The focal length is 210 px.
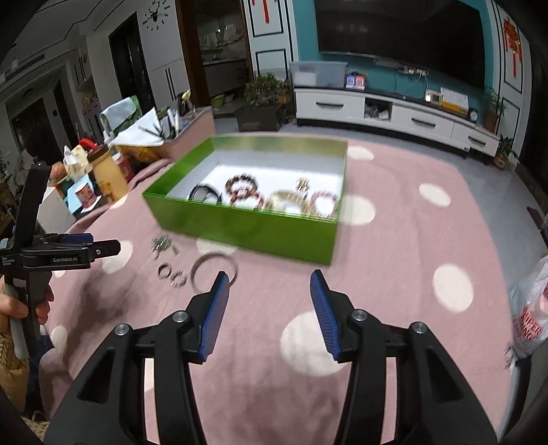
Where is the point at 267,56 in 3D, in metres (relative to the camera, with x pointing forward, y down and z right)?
(1.638, -1.672, -0.039)

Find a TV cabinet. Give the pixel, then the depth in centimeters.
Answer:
[394,113], 136.2 centimeters

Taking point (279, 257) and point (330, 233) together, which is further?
point (279, 257)

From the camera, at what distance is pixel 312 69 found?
140.0 cm

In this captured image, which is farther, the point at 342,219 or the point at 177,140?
the point at 177,140

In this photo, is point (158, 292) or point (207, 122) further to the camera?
point (207, 122)

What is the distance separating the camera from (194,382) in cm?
15.4

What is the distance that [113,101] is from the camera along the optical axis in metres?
2.42

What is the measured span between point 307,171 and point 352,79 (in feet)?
5.33

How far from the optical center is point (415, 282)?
205 millimetres

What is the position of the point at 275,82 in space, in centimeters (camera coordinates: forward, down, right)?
(167.7, -132.3, 4.1)

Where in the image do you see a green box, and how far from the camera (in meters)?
[247,229], 0.241 meters

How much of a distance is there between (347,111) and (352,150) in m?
1.41

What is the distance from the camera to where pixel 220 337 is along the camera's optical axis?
0.19 metres

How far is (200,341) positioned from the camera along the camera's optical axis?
0.07 meters

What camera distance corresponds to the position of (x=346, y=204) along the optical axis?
0.32 meters

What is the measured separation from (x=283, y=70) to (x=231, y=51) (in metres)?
2.38

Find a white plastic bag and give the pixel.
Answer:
(530, 307)

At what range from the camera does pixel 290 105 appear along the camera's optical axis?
71.75 inches

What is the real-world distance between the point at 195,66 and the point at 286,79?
4.363 feet

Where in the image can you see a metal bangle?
(209, 265)
